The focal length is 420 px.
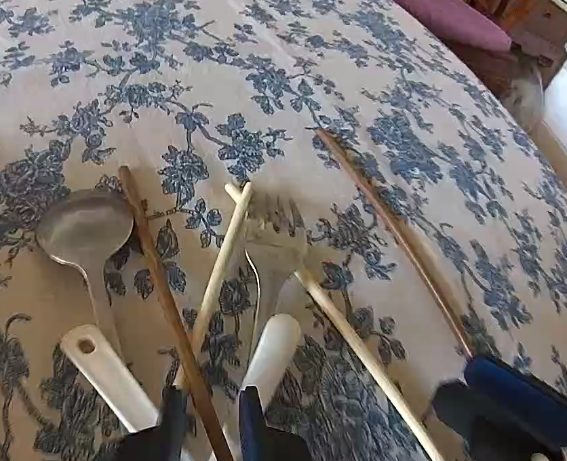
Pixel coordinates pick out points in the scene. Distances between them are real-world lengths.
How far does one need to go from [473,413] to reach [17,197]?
0.214m

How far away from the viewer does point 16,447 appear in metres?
0.112

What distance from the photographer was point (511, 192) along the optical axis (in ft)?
0.965

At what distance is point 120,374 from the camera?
0.127 meters

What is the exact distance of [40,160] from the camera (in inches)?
7.41

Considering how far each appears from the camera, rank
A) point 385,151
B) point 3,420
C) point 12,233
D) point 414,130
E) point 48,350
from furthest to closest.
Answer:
point 414,130
point 385,151
point 12,233
point 48,350
point 3,420

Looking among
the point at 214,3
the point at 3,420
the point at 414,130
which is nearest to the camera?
the point at 3,420

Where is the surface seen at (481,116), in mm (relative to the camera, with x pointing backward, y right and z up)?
(-351, 187, 111)

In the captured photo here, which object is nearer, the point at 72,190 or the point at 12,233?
the point at 12,233

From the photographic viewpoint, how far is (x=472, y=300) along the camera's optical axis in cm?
21.5

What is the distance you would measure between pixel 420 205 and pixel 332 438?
150 millimetres

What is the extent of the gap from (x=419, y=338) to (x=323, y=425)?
0.221 ft

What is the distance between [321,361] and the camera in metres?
0.169

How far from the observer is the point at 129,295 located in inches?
6.32

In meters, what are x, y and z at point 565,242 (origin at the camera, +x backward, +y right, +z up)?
(-0.287, 0.233, 0.001)

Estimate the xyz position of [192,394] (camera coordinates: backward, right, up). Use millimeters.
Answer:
(-144, -33, -61)

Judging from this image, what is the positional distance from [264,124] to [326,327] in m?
0.129

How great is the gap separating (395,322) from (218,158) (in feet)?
0.401

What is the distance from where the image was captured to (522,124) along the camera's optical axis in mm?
1471

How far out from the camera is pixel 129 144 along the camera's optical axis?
20.8 cm

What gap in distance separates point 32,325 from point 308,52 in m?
0.281

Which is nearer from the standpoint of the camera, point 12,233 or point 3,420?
point 3,420

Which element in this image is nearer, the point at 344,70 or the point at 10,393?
the point at 10,393
